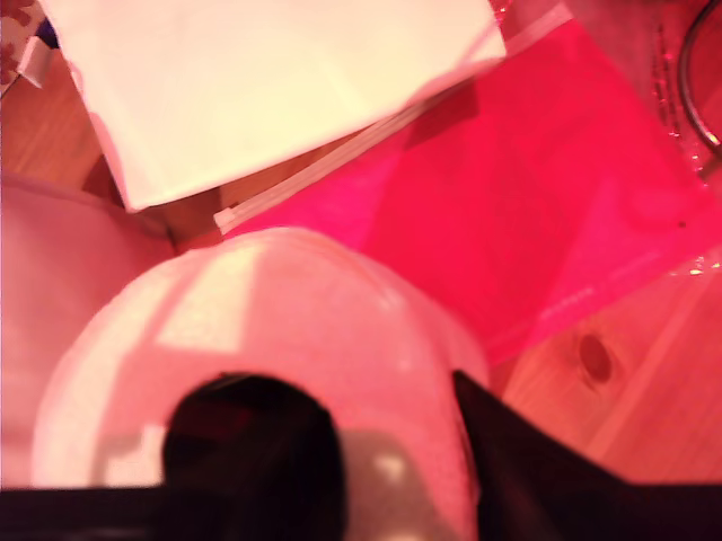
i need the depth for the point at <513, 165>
The depth is 307 mm.
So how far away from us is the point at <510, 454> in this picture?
90 mm or so.
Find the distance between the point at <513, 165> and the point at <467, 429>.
Best guess: 229 mm.
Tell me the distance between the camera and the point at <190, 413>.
That's 113 mm.
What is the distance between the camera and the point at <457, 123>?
Approximately 317 mm.
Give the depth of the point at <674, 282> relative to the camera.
The point at <674, 282> sits about 290 mm away.
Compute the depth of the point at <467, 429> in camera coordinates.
112 mm, roughly.
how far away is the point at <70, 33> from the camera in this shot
About 279 mm from the camera.
